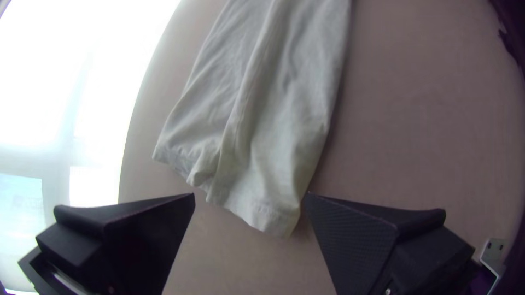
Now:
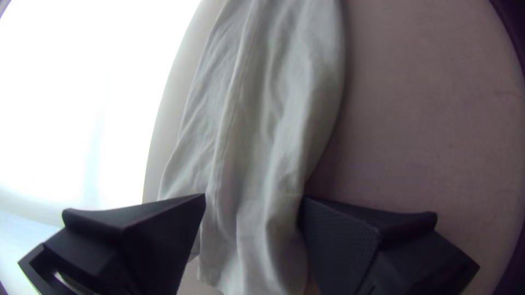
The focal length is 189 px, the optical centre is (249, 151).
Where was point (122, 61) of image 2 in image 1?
[133, 11]
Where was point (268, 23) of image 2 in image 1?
[308, 23]
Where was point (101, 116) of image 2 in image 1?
[106, 62]
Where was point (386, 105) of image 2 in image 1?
[373, 96]
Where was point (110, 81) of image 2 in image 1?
[119, 29]
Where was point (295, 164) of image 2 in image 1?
[321, 116]
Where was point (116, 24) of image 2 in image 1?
out of view
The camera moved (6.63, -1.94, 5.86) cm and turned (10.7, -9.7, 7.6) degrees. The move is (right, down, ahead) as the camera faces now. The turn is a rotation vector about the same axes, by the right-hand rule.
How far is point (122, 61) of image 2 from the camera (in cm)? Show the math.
In image 1: (133, 11)
Lens distortion: too large to triangulate
Depth by eye ≈ 43.0 cm
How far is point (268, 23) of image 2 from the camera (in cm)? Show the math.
In image 1: (308, 23)
Lens distortion: too large to triangulate
Depth by eye ≈ 13.0 cm
